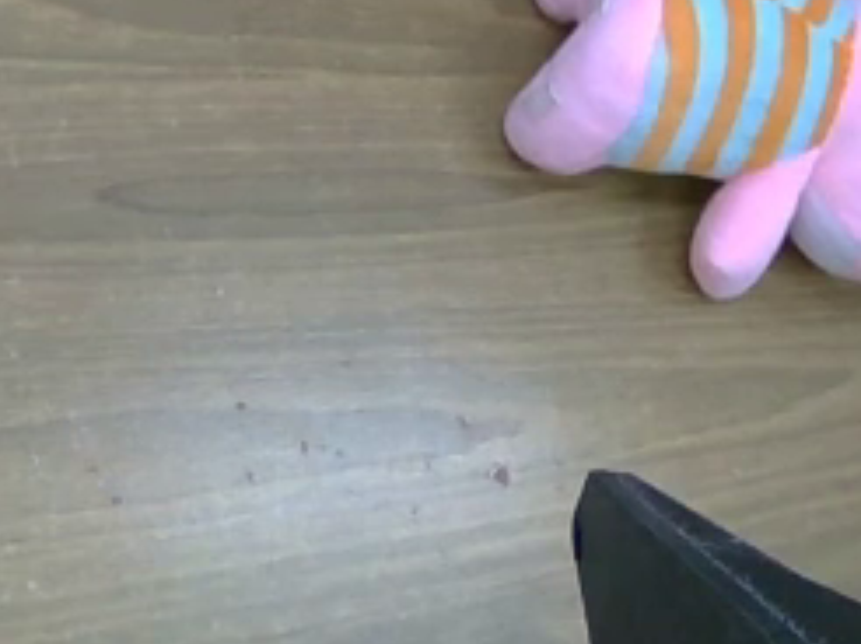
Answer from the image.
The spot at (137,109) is 0 mm above the floor.
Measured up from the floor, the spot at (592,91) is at 48 mm.
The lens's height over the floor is 393 mm.
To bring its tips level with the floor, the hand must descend 248 mm.
